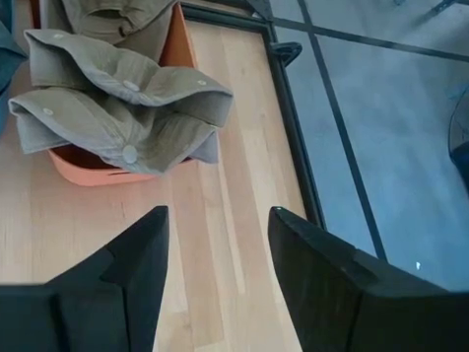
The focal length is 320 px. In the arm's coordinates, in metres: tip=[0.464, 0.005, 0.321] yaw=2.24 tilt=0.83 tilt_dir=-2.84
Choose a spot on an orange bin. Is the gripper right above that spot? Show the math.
Orange bin: pixel (82, 168)
Where the gripper would land: (96, 286)
Offset right in the picture ≈ -0.039 m
Offset up in the picture ≈ 0.105 m
Picture right, in the arm's axes = (cos(yaw), sin(yaw)) = (cos(2.24), sin(2.24)) = (-0.620, 0.784)
Picture up, in the arm's axes = (-sin(yaw), cos(yaw)) = (-0.784, -0.620)
Move = offset right * picture right + offset up * picture up = -0.039 * (-0.620, 0.784) + 0.105 * (-0.784, -0.620) = (-0.058, -0.096) m
New position = tip + move = (0.464, 0.005) + (-0.058, -0.096) = (0.406, -0.091) m
Length of the move = sqrt((-0.058)^2 + (-0.096)^2) = 0.112 m
Lined up (within 0.02 m)? 0.112 >= 0.02, so no
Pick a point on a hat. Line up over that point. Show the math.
Hat: pixel (123, 21)
Where the gripper would land: (96, 286)
Offset right in the picture ≈ -0.013 m, after correcting for the viewing angle (in raw pixels, the point is right of the landing spot)
Offset up in the picture ≈ 0.334 m
Picture right, in the arm's axes = (cos(yaw), sin(yaw)) = (cos(2.24), sin(2.24)) = (-0.620, 0.784)
Picture up, in the arm's axes = (-sin(yaw), cos(yaw)) = (-0.784, -0.620)
Move = offset right * picture right + offset up * picture up = -0.013 * (-0.620, 0.784) + 0.334 * (-0.784, -0.620) = (-0.254, -0.217) m
New position = tip + move = (0.464, 0.005) + (-0.254, -0.217) = (0.210, -0.212) m
Length of the move = sqrt((-0.254)^2 + (-0.217)^2) = 0.334 m
Lined up already (within 0.02 m)? 0.334 >= 0.02, so no
